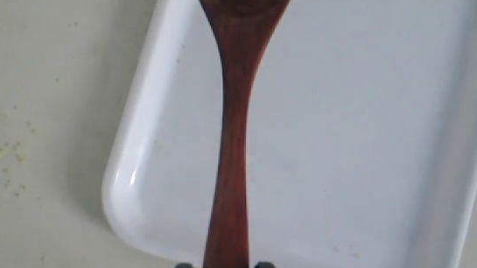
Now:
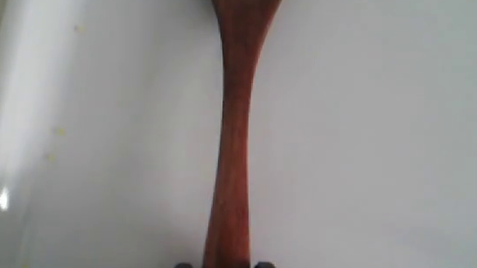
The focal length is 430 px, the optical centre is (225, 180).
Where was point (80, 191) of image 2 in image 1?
[196, 84]
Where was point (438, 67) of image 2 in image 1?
[400, 33]
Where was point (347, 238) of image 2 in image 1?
[339, 124]
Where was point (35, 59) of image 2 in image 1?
[179, 9]
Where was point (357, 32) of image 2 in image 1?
[357, 10]
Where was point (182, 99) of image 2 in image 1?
hidden
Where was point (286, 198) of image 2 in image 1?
[308, 99]
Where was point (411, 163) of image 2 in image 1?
[379, 86]
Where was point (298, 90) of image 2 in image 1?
[321, 40]
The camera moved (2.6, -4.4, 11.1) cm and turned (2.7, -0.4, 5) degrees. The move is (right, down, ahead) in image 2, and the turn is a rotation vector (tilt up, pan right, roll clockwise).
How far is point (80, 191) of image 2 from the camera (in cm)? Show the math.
In image 1: (196, 84)
Lens distortion: small
Corrected for the turn = (196, 84) rotated by (-2.7, 0.4, -5) degrees = (192, 108)
Disparity in x = 192 - 80 = 112 px
Pixels from centre = 192 - 225 = -33 px
Depth = (focal length * move right - pixels from centre * move ahead) / disparity = (430 * 2.6 - (-33) * 11.1) / 112 = (1118 - (-366.3)) / 112 = 1484.3 / 112 = 13.3 cm
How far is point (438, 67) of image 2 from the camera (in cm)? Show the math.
In image 1: (400, 33)
Lens distortion: small
Corrected for the turn = (400, 33) rotated by (-2.7, 0.4, -5) degrees = (388, 40)
Disparity in x = 388 - 438 = -50 px
Pixels from centre = 388 - 225 = 163 px
Depth = (focal length * move right - pixels from centre * move ahead) / disparity = (430 * 2.6 - 163 * 11.1) / (-50) = (1118 - 1809.3) / (-50) = -691.3 / (-50) = 13.8 cm
